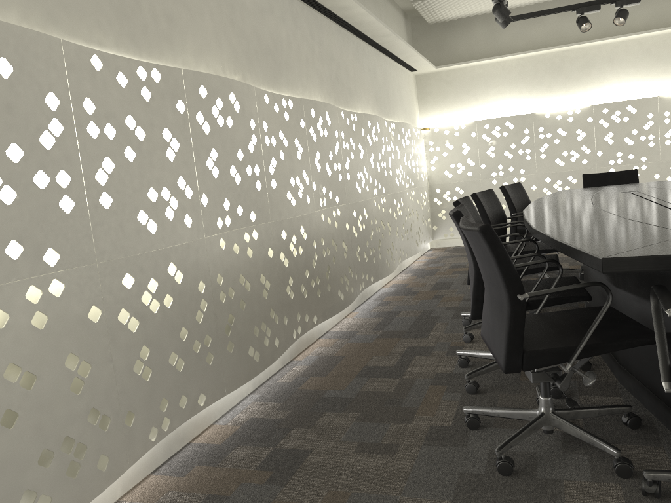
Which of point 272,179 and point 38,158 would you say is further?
point 272,179

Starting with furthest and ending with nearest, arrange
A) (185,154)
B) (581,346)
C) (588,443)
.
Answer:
1. (185,154)
2. (588,443)
3. (581,346)

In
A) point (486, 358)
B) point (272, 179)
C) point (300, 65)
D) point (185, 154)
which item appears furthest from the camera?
point (300, 65)

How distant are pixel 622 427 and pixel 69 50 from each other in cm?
212

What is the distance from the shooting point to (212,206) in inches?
93.4

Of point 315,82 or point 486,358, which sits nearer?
point 486,358

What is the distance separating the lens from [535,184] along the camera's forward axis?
6337 mm

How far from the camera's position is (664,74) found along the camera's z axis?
19.4 feet

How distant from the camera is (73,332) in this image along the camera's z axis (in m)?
1.64

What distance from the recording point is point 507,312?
5.57 ft

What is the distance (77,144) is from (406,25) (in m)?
5.44

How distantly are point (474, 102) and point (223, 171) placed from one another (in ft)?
15.6

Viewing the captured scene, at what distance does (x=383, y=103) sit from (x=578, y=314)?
12.0 ft

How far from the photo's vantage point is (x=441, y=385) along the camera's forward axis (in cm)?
252

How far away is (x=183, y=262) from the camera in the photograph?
2.12 metres

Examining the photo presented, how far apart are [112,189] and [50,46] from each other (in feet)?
1.43

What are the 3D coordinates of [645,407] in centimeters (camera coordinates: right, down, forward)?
(111, 56, 209)

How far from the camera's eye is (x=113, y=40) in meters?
1.95

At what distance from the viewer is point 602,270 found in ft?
4.88

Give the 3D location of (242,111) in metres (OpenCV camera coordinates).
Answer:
(-0.42, -0.63, 2.62)

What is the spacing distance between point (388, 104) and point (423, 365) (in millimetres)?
3273

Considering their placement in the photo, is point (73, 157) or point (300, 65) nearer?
point (73, 157)

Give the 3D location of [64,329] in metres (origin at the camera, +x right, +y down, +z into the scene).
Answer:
(-0.75, 0.22, 1.62)
